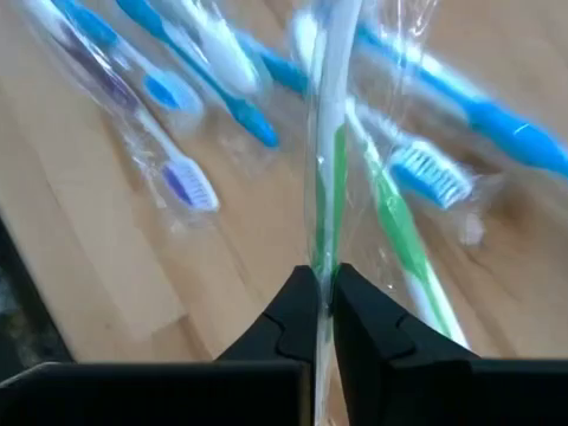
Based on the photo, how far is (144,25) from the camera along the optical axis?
18.6 centimetres

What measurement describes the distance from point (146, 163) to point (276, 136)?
7.4 cm

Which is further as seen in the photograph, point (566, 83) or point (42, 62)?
point (42, 62)

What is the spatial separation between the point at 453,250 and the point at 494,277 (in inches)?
0.70

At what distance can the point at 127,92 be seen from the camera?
0.638 ft

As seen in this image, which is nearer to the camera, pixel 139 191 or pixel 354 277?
pixel 354 277

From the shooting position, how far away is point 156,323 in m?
0.210

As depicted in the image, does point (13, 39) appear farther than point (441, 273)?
Yes

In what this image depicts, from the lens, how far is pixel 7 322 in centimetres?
25.2

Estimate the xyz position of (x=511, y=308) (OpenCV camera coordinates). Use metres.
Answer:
(0.088, 0.037, 0.145)

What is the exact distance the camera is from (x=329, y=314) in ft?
0.305

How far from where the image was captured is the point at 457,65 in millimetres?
145

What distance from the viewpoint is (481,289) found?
14.9cm

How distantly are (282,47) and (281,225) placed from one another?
7.9 centimetres

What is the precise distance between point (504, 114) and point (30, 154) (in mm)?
252

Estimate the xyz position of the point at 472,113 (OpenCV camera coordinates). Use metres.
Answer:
(0.068, -0.036, 0.137)

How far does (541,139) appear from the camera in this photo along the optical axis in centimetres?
12.7
